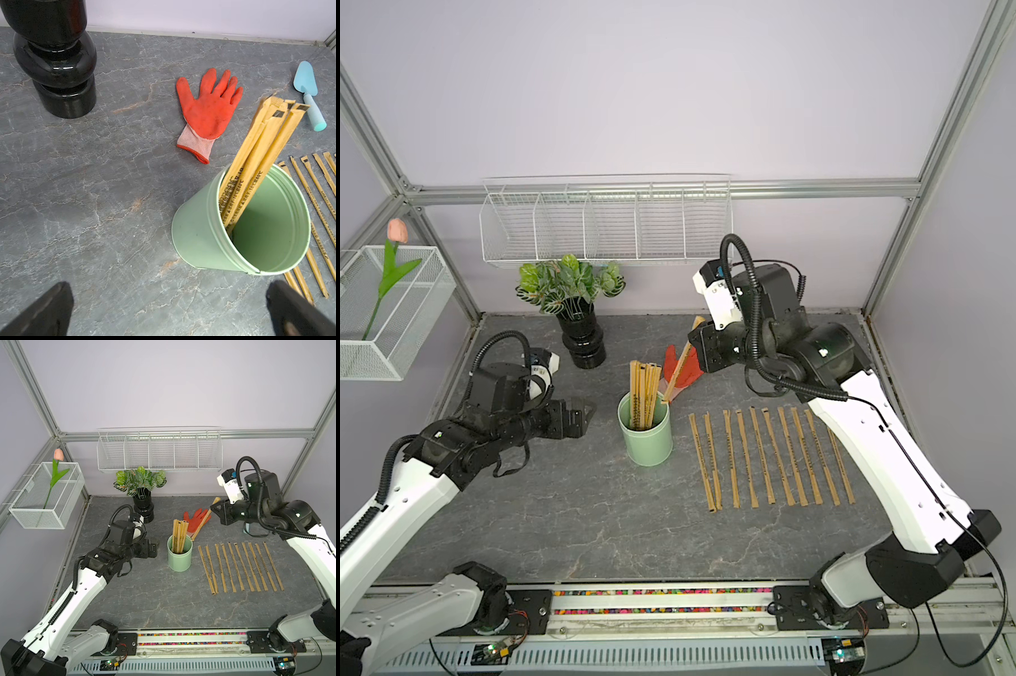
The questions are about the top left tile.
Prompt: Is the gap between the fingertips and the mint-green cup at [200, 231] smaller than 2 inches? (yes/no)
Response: no

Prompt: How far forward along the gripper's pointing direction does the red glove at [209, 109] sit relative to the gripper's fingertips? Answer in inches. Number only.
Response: 14.4

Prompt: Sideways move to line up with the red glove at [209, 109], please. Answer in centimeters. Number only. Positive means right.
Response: +8.9

